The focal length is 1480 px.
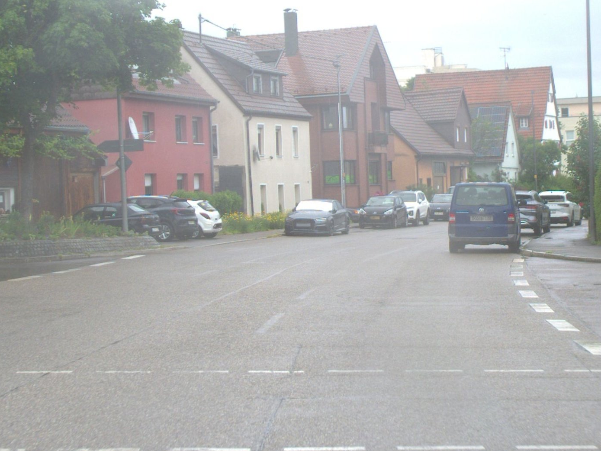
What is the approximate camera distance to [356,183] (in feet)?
237

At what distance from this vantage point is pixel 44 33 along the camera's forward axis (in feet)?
124

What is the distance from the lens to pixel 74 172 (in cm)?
5136

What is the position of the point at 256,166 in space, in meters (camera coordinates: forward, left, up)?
(66.86, 1.99, 2.64)

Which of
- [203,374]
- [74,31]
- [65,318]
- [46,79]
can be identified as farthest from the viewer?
[46,79]

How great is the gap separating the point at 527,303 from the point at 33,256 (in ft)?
55.4

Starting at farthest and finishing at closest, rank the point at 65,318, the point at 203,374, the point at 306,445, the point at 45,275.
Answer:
the point at 45,275 > the point at 65,318 > the point at 203,374 > the point at 306,445

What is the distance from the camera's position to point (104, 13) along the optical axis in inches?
1470

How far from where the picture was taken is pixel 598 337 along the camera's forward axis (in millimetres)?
17220

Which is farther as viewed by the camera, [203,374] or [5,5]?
[5,5]

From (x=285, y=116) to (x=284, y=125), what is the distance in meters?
0.42

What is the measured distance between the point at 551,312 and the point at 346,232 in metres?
38.0

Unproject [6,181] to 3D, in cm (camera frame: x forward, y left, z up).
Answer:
(4666, 926, 138)

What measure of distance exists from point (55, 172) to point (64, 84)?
1085 cm

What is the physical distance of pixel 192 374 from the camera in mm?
13129

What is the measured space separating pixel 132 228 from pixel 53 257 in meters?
5.35

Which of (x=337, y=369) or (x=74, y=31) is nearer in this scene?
(x=337, y=369)

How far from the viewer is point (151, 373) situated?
13.3 meters

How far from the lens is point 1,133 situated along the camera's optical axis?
4634 centimetres

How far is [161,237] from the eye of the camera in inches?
1666

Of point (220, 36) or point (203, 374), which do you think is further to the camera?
point (220, 36)

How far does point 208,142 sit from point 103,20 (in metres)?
24.8

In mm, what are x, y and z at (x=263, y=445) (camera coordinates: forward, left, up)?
(9380, 236, -1381)
